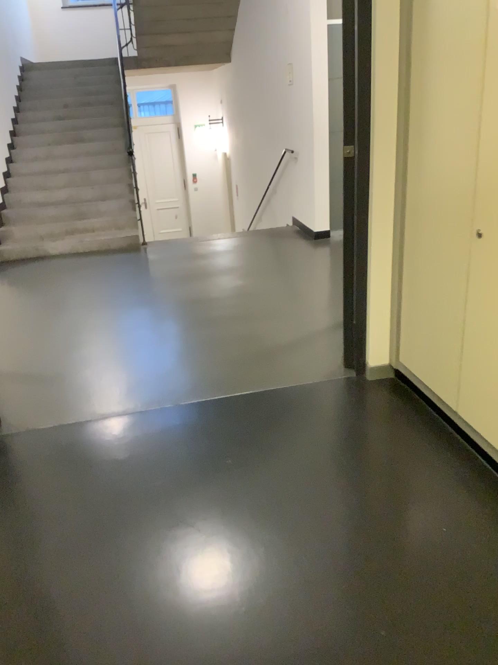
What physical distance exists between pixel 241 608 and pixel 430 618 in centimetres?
57

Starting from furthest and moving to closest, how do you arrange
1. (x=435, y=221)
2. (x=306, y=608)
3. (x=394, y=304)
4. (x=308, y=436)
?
(x=394, y=304)
(x=308, y=436)
(x=435, y=221)
(x=306, y=608)

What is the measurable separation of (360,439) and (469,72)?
5.02ft

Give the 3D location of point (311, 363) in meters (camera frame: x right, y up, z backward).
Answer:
(0.38, -0.23, -3.28)

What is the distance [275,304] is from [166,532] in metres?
2.46

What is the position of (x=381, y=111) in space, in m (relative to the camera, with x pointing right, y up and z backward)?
(0.60, 0.96, -2.50)

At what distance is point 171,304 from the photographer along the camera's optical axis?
447cm

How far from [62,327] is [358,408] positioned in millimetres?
2405

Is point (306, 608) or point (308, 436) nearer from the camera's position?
point (306, 608)

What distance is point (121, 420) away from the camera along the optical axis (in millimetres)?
2838

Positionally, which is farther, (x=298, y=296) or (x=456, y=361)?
(x=298, y=296)

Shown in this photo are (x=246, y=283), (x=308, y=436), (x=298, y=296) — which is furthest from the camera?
(x=246, y=283)

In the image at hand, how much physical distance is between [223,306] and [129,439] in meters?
1.82

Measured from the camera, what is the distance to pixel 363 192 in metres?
2.67

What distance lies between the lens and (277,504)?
2154 millimetres

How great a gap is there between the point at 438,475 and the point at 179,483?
1.06 m

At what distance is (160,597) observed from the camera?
1781mm

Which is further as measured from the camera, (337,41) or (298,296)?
(298,296)

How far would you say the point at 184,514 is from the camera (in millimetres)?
2141

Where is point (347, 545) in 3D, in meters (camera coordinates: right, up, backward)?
(0.35, -0.76, -1.92)

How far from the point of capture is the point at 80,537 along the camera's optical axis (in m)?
2.06

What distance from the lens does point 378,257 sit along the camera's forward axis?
9.03 ft

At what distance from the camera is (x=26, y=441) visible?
2729mm
